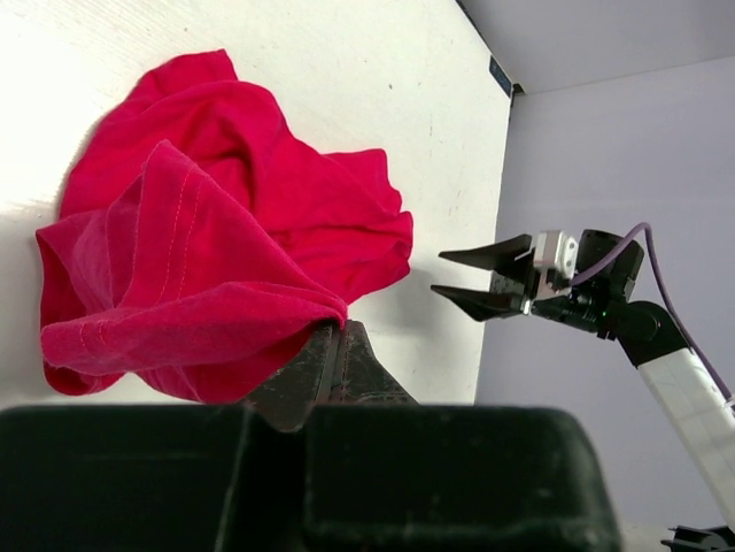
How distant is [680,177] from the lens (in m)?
0.77

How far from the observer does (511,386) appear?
888 millimetres

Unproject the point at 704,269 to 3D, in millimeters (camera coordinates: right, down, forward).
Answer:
(565, -18, 728)

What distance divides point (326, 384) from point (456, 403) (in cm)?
76.0

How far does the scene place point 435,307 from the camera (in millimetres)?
723

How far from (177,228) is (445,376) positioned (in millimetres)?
643

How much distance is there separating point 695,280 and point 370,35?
2.113ft

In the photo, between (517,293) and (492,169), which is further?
(492,169)

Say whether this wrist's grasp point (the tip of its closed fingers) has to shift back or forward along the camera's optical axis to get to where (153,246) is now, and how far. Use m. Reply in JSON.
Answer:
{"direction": "forward", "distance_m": 0.036}

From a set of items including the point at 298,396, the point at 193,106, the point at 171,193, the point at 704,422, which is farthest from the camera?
the point at 704,422

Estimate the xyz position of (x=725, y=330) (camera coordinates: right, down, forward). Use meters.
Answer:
(0.574, 0.078, 0.698)

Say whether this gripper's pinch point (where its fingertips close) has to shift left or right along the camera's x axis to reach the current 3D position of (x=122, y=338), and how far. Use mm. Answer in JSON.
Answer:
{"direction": "left", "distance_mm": 78}

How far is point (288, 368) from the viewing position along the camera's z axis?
0.329ft

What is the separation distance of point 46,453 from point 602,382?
2.954 feet

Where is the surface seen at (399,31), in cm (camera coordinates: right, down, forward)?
(5.5, -33.7, 60.7)

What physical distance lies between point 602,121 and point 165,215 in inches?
36.12

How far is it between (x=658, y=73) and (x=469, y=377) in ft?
2.15

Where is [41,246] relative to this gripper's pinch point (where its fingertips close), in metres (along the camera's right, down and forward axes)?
(-0.208, -0.040, 0.151)

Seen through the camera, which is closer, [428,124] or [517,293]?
[517,293]

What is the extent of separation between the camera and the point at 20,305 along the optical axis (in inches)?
11.77

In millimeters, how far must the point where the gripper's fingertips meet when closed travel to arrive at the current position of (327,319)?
9

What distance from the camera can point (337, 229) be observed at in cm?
51.6

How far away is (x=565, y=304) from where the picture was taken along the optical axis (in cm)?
52.5

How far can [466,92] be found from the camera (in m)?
0.77

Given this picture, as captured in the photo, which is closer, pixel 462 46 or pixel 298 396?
pixel 298 396

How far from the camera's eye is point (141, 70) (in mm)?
351

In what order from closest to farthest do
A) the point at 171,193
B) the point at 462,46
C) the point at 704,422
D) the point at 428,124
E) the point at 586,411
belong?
the point at 171,193
the point at 704,422
the point at 428,124
the point at 462,46
the point at 586,411
